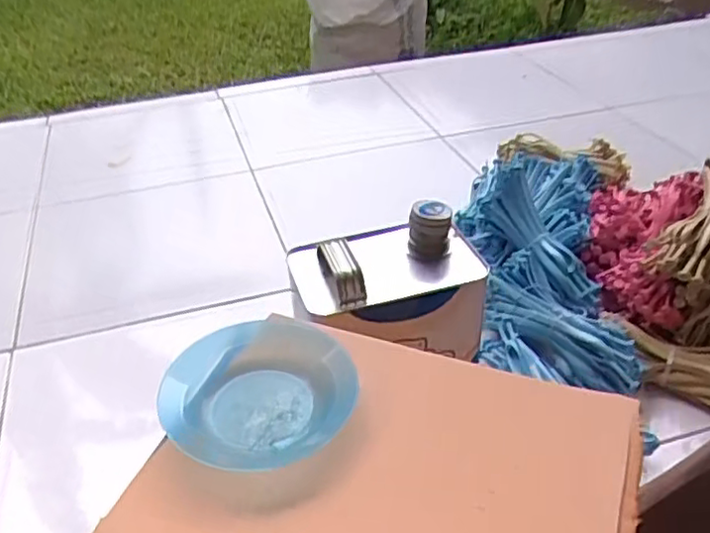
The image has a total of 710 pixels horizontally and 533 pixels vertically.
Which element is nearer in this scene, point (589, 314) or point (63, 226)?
point (589, 314)

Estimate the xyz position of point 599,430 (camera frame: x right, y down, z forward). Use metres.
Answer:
(0.154, 0.103, 0.420)

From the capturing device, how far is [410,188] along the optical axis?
1342mm

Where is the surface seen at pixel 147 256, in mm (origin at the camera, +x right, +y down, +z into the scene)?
(-459, -23, 1436)

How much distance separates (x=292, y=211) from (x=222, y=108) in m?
0.308

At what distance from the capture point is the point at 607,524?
37.3 cm

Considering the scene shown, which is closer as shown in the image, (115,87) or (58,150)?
(58,150)

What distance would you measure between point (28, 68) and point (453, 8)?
160.8cm

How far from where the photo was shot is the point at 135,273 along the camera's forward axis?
4.842ft

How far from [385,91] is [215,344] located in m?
1.178

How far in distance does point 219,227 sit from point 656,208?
0.840 metres

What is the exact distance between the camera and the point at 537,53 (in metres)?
1.700

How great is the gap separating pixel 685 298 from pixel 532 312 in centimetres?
16.9

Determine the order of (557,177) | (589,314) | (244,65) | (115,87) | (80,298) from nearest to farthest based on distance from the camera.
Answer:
(589,314)
(557,177)
(80,298)
(115,87)
(244,65)

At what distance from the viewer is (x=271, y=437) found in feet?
1.398

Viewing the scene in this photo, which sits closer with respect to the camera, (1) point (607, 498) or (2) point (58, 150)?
(1) point (607, 498)

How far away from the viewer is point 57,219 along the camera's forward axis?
1.296 meters

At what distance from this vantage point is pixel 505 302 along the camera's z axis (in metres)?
0.811

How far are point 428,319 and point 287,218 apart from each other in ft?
2.723

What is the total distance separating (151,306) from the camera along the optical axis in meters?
1.564

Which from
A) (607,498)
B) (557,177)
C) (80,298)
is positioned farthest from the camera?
(80,298)

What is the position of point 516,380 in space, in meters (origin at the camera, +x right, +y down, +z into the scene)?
(0.111, 0.079, 0.460)

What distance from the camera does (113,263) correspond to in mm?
1437
